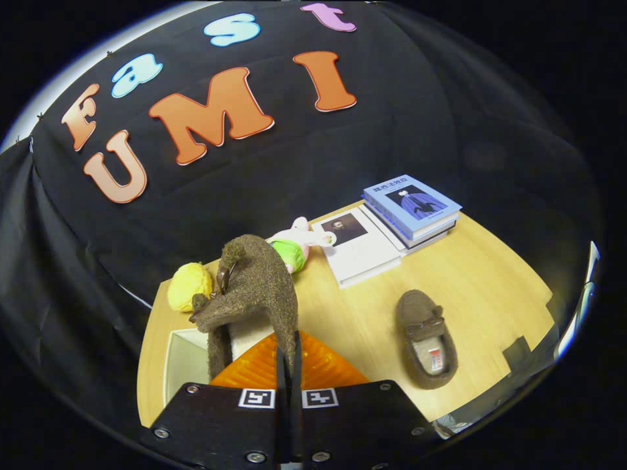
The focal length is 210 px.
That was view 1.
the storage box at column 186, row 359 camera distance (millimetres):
271
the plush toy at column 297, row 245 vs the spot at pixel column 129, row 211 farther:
spot at pixel column 129, row 211
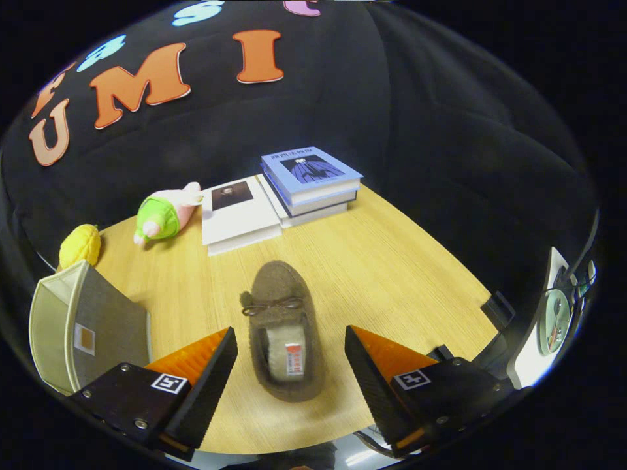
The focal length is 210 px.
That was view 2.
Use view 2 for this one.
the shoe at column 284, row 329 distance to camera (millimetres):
212
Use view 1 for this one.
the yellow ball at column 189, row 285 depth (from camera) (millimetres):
502
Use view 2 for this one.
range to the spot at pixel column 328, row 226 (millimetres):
461
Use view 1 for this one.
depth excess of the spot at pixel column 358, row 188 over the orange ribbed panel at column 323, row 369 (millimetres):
725
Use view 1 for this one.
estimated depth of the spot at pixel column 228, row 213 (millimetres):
743
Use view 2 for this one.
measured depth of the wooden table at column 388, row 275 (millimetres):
342
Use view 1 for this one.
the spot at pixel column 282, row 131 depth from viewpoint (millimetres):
631
